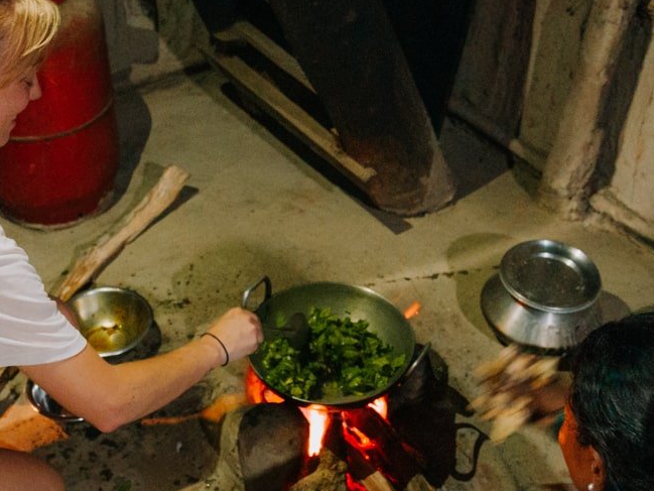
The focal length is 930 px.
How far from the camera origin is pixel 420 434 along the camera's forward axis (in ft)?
11.4

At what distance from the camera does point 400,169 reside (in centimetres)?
459

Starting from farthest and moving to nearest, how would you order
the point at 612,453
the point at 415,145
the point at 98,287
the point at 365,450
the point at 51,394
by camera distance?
the point at 415,145
the point at 98,287
the point at 365,450
the point at 51,394
the point at 612,453

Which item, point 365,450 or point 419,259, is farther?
point 419,259

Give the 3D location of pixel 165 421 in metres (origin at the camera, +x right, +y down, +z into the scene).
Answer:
(-0.63, 0.69, 3.55)

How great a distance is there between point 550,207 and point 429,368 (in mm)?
1505

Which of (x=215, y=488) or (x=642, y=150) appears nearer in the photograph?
(x=215, y=488)

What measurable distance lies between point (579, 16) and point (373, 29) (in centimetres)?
96

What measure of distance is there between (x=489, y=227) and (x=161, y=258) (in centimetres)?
162

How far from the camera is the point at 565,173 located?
15.5 feet

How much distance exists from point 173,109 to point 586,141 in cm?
227

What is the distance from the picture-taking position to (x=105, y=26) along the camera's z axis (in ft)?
16.3

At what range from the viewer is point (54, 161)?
4.32 m

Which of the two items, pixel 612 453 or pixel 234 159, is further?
pixel 234 159

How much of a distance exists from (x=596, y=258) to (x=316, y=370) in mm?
1916

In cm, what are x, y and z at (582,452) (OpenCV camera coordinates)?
(46, 38, 176)

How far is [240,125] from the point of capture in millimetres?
5344

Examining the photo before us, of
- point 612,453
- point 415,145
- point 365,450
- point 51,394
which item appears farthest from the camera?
point 415,145

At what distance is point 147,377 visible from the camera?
2.34 m

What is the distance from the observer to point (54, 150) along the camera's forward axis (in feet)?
14.1

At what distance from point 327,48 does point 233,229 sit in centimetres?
100

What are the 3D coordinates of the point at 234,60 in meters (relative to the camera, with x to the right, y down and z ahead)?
(-0.51, -1.00, 5.11)

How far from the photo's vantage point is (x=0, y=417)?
3507 millimetres
